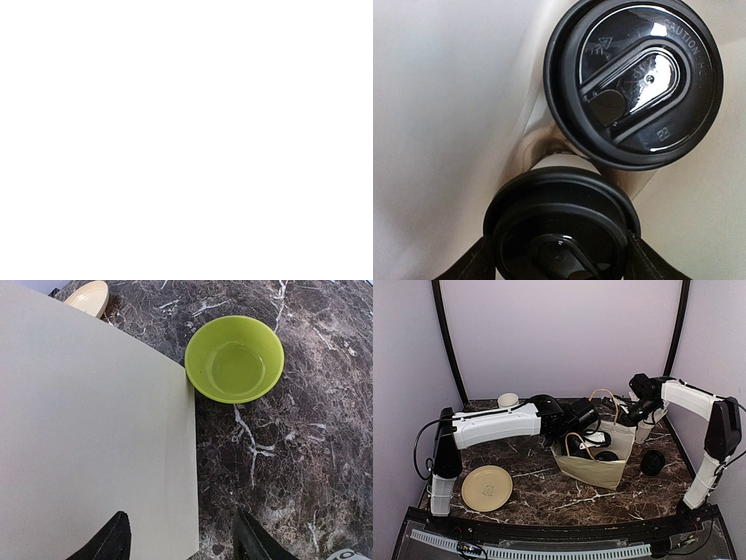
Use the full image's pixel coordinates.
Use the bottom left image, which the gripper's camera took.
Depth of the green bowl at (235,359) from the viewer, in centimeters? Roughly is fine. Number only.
25
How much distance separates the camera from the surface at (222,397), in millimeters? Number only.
216
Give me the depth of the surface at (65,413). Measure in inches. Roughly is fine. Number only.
5
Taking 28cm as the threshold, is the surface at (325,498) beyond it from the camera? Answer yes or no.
No
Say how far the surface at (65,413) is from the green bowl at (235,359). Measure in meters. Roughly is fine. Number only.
0.21
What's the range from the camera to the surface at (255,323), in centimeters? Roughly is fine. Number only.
21
